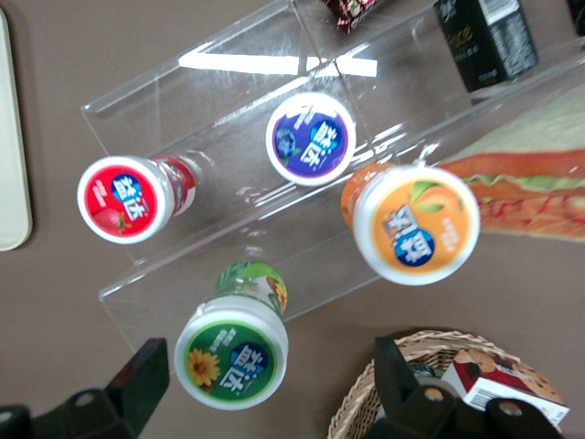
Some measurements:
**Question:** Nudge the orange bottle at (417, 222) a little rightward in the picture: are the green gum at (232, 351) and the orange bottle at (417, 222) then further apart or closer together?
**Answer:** further apart

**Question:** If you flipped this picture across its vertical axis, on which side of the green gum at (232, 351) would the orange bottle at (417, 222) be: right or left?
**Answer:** left

